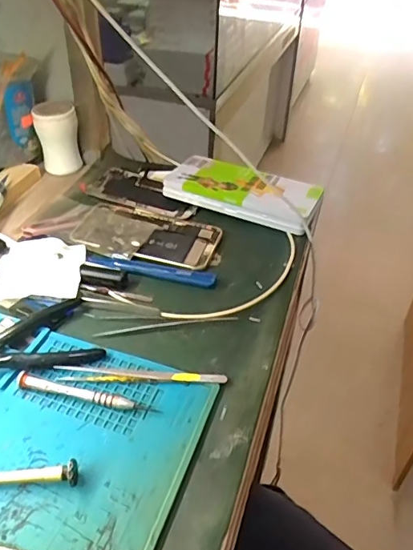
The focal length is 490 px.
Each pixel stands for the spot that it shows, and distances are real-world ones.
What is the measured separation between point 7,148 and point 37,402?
380 mm

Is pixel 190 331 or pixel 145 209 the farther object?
pixel 145 209

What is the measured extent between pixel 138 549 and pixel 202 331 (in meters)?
0.187

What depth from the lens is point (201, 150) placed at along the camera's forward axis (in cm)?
143.4

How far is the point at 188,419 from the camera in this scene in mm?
368

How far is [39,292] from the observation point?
1.524ft

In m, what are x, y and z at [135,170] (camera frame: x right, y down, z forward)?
(-0.095, -0.141, 0.659)

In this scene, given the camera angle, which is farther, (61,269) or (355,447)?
(355,447)

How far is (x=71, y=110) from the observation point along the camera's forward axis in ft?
2.022

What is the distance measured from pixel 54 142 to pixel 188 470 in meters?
0.455

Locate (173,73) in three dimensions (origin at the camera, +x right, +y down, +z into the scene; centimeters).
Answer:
(-8.6, -52.6, 128.5)

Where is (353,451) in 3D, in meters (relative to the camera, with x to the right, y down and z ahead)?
(0.359, 0.434, 1.215)

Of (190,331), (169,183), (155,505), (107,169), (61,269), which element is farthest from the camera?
(107,169)

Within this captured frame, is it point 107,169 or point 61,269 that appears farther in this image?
point 107,169

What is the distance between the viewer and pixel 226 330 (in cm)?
43.9

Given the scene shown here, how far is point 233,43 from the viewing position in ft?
4.330

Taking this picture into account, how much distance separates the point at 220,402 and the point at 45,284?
0.209m

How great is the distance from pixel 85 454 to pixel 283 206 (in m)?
0.326

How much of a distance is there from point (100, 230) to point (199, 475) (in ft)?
0.966

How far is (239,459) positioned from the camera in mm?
349

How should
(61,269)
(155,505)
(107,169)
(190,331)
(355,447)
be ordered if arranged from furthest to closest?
(355,447)
(107,169)
(61,269)
(190,331)
(155,505)

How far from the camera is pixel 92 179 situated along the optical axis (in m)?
0.639

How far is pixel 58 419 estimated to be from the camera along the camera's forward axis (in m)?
0.366
